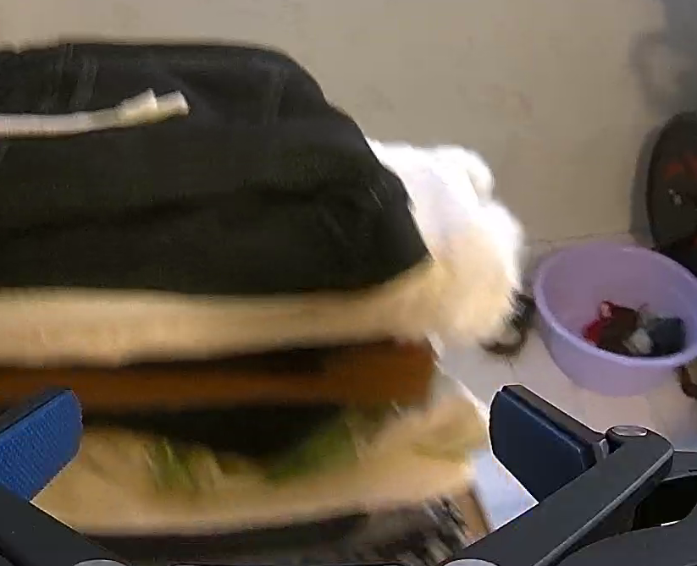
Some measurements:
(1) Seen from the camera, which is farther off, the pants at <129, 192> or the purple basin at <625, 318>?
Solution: the purple basin
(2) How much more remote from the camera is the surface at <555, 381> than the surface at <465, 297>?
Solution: 113 cm
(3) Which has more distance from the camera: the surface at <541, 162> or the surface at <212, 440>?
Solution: the surface at <541, 162>
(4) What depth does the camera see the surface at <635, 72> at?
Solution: 157 cm
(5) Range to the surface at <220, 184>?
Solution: 29 cm
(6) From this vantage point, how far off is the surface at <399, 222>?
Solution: 28 cm
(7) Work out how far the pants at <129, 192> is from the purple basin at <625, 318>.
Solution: 152 cm
